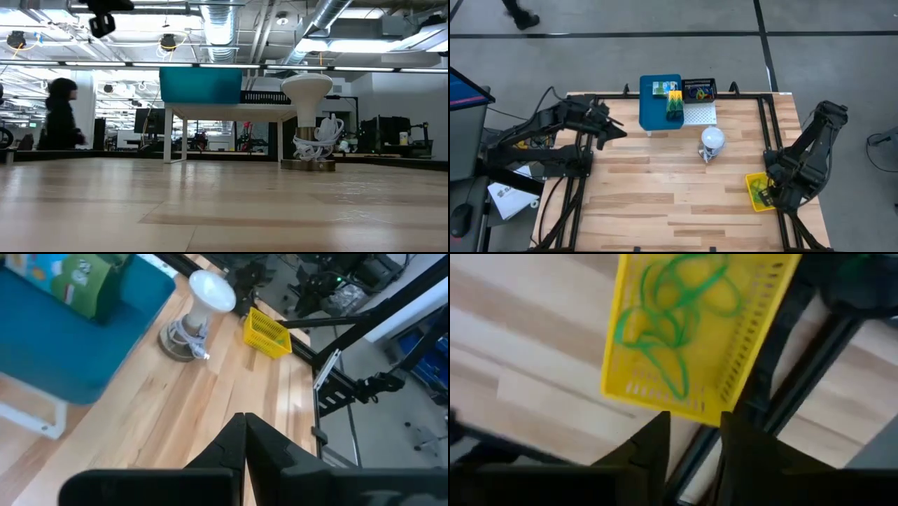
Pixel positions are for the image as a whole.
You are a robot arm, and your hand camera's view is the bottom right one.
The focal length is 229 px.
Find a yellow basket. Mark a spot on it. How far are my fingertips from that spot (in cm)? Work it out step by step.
Where the fingertips would meet: at (696, 419), depth ~ 10.9 cm
Yellow basket: at (757, 296), depth ~ 18.6 cm
Forward = object depth - fingertip depth = 18.6 - 10.9 = 7.7 cm
Right of the fingertips ~ 5.8 cm
Down from the fingertips ~ -8.8 cm
Distance = sqrt(forward**2 + right**2 + down**2) = sqrt(7.7**2 + 5.8**2 + (-8.8)**2) = 13.1 cm
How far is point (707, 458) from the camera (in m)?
0.28
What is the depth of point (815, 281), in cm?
18.3
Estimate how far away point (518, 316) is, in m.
0.23
